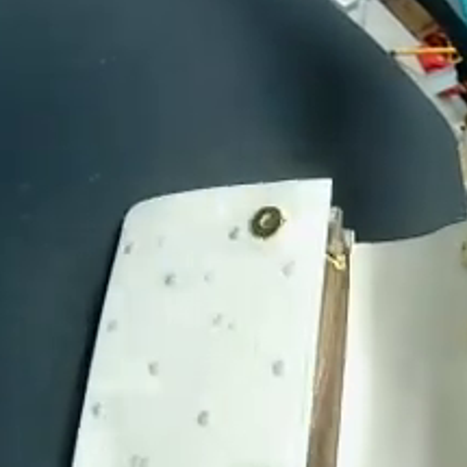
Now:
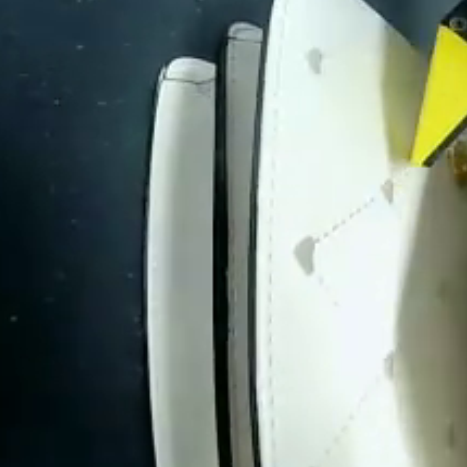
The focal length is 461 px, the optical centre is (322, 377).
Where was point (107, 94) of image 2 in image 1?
[41, 245]
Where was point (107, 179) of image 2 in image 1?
[39, 290]
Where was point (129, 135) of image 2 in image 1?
[51, 267]
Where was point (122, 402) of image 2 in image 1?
[37, 397]
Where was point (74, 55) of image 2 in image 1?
[26, 222]
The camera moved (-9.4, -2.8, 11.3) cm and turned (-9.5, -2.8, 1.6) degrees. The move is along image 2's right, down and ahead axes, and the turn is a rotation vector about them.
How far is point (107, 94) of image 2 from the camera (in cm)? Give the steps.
Match in image 1: (41, 245)
Lens distortion: too large to triangulate
Depth by eye ~ 10.3 cm
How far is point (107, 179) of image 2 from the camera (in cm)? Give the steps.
Match in image 1: (39, 290)
Lens distortion: too large to triangulate
Depth by eye ~ 10.6 cm
